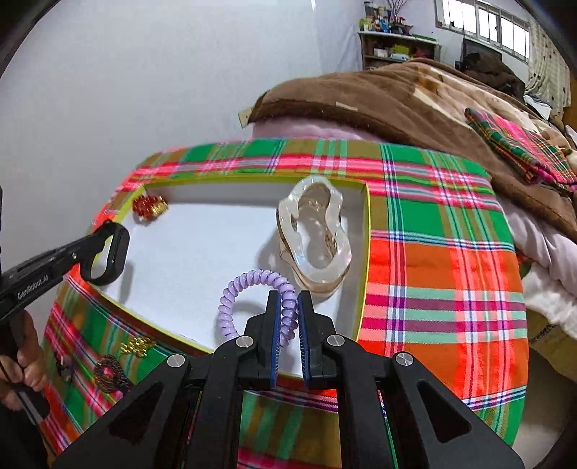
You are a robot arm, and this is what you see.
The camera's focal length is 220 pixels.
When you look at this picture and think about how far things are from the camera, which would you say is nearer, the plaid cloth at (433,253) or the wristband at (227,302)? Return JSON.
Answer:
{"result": "wristband"}
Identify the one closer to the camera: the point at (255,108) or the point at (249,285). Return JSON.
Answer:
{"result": "point at (249,285)"}
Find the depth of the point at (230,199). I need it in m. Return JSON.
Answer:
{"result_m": 0.22}
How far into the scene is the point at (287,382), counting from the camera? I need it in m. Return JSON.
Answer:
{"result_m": 0.12}
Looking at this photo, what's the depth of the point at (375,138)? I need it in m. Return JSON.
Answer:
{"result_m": 0.30}
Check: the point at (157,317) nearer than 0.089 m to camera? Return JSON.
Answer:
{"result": false}
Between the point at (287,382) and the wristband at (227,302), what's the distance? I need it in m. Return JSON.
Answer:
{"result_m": 0.06}
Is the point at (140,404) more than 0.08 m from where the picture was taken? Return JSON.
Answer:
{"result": false}
